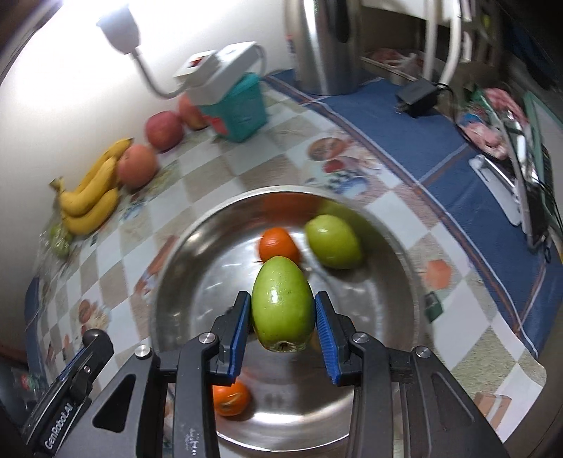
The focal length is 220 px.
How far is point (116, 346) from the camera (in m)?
0.198
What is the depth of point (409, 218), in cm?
19.1
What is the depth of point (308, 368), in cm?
15.9
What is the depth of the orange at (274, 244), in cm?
18.5
